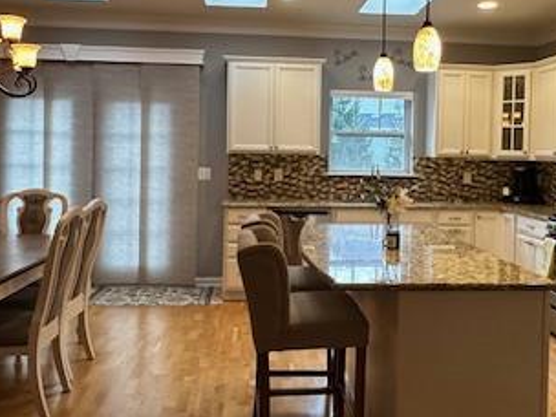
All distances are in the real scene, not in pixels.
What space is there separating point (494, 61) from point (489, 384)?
4.30 m

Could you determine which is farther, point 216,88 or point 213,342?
point 216,88

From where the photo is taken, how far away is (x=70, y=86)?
5.56m

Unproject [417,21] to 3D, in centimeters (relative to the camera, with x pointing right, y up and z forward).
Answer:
(130, 175, 522)

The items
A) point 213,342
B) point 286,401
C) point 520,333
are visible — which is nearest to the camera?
point 520,333

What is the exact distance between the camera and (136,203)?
18.7ft

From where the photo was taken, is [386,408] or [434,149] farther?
[434,149]

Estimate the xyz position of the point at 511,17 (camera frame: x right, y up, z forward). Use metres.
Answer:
(2.12, 1.74, 5.03)

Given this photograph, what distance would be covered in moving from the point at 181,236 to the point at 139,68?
1.65m

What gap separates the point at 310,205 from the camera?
17.3 ft

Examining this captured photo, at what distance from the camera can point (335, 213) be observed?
5214 millimetres

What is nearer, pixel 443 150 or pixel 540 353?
pixel 540 353

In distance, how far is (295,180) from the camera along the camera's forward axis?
5.75 meters

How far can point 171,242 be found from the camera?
5.74 metres

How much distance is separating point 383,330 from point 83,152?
4.03 metres

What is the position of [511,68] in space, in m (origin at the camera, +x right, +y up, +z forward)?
(2.21, 1.33, 5.29)

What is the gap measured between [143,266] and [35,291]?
211 cm

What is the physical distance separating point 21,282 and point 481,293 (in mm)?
2272

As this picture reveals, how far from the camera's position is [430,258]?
105 inches

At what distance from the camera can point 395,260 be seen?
261 cm

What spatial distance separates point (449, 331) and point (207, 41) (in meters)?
4.15

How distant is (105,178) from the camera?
18.6 ft

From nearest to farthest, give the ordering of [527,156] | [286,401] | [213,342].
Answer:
[286,401] < [213,342] < [527,156]
